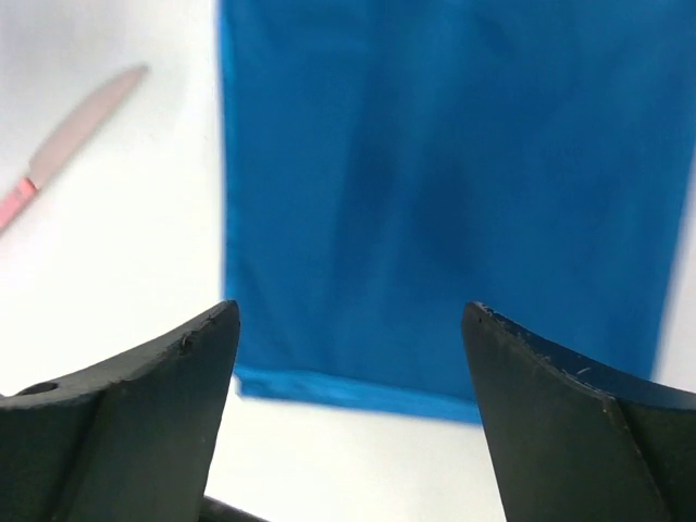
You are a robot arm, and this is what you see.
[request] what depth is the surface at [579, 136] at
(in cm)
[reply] 20.6
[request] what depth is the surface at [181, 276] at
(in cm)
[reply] 28.1
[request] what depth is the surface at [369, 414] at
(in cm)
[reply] 26.8
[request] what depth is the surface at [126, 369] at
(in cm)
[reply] 8.8
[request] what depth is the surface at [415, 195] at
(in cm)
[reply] 23.0
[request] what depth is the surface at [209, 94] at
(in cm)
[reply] 25.3
